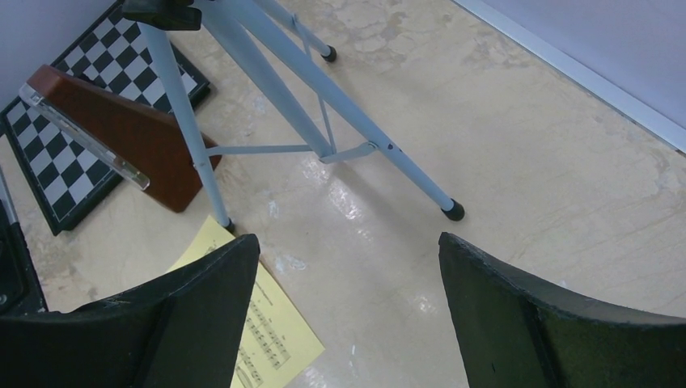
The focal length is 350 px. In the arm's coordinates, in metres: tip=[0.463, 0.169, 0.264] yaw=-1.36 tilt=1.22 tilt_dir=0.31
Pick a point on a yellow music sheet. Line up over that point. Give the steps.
Yellow music sheet: at (281, 347)
Where the gripper would land: (403, 310)
Offset right in the picture ≈ -0.138 m
Offset up in the picture ≈ -0.038 m
Picture right, in the arm's axes = (cos(yaw), sin(yaw)) = (cos(-1.36), sin(-1.36)) = (0.209, -0.978)
Picture up, in the arm's axes = (-sin(yaw), cos(yaw)) = (0.978, 0.209)
Move = offset right · picture right + offset up · picture up = -0.138 · (0.209, -0.978) + (-0.038) · (0.978, 0.209) = (-0.066, 0.127) m
Goal = tip + move = (0.463, 0.169) + (-0.066, 0.127) = (0.397, 0.296) m
Distance to move = √((-0.066)² + 0.127²) = 0.143 m
Lined up already (within 0.02 m)? 0.143 ≥ 0.02, so no
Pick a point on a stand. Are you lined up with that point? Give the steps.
Stand: at (232, 16)
Where the gripper would land: (403, 310)
Offset right in the picture ≈ -0.058 m
Offset up in the picture ≈ 0.131 m
Picture right, in the arm's axes = (cos(yaw), sin(yaw)) = (cos(-1.36), sin(-1.36)) = (0.209, -0.978)
Picture up, in the arm's axes = (-sin(yaw), cos(yaw)) = (0.978, 0.209)
Move = offset right · picture right + offset up · picture up = -0.058 · (0.209, -0.978) + 0.131 · (0.978, 0.209) = (0.116, 0.084) m
Goal = tip + move = (0.463, 0.169) + (0.116, 0.084) = (0.579, 0.253) m
Distance to move = √(0.116² + 0.084²) = 0.143 m
Lined up (within 0.02 m)? 0.143 ≥ 0.02, so no
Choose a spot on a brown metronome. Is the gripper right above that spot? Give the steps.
Brown metronome: at (129, 133)
Where the gripper would land: (403, 310)
Offset right in the picture ≈ -0.270 m
Offset up in the picture ≈ 0.174 m
Picture right, in the arm's axes = (cos(yaw), sin(yaw)) = (cos(-1.36), sin(-1.36)) = (0.209, -0.978)
Picture up, in the arm's axes = (-sin(yaw), cos(yaw)) = (0.978, 0.209)
Move = offset right · picture right + offset up · picture up = -0.270 · (0.209, -0.978) + 0.174 · (0.978, 0.209) = (0.114, 0.300) m
Goal = tip + move = (0.463, 0.169) + (0.114, 0.300) = (0.577, 0.469) m
Distance to move = √(0.114² + 0.300²) = 0.321 m
Lined up (within 0.02 m)? 0.321 ≥ 0.02, so no
